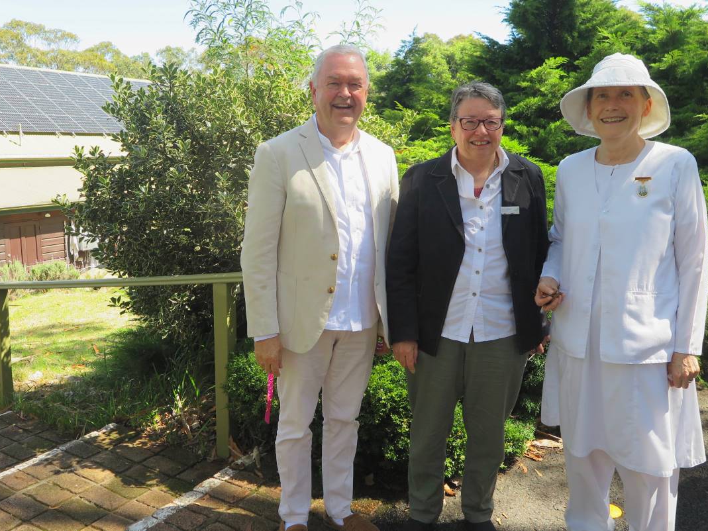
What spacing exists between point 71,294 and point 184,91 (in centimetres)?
890

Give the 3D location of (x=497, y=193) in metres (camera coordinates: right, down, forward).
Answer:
(0.63, -0.31, 2.62)

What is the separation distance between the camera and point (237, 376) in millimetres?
3570

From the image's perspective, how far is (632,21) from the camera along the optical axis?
840cm

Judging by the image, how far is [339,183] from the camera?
2.66 meters

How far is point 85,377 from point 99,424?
123 cm

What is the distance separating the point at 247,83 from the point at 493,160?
2.67 metres

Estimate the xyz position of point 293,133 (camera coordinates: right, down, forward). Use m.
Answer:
(-0.27, -0.58, 2.65)

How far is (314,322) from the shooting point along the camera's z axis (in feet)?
8.51

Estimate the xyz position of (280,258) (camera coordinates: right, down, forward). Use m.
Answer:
(-0.32, -0.03, 2.66)

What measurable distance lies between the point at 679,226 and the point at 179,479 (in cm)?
291

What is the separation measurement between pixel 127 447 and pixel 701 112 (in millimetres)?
6964

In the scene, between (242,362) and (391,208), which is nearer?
(391,208)

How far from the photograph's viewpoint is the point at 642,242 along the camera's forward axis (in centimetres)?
234

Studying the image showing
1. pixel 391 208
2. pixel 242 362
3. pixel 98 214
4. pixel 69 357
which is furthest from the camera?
pixel 69 357

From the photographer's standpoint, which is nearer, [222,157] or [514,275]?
[514,275]

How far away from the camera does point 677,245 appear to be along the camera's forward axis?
235 centimetres

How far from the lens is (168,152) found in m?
4.26

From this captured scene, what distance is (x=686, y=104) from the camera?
23.9ft

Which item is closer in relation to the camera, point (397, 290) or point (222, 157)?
point (397, 290)

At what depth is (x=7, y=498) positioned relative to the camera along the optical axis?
10.7 feet

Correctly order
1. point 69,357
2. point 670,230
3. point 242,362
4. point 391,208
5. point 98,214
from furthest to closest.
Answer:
point 69,357
point 98,214
point 242,362
point 391,208
point 670,230

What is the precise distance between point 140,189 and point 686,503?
12.4 ft
